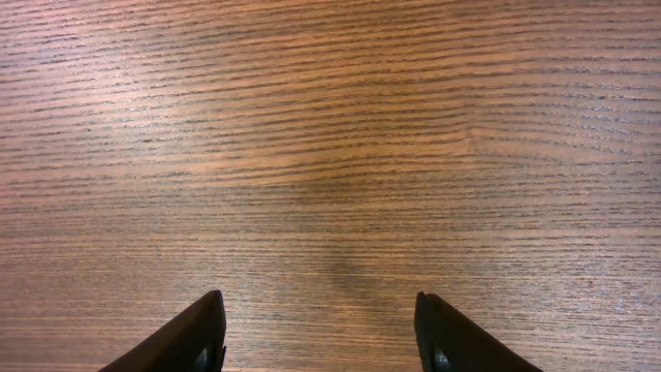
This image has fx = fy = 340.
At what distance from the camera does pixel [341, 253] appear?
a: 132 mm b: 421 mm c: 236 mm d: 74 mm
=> a: 132 mm
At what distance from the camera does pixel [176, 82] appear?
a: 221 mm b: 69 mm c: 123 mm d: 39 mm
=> c: 123 mm
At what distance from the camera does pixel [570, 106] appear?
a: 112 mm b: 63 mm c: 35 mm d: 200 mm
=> a: 112 mm
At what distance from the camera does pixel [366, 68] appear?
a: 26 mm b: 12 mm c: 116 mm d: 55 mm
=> c: 116 mm
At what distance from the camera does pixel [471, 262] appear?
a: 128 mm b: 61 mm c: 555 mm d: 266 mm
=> a: 128 mm
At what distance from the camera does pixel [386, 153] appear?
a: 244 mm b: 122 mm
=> b: 122 mm
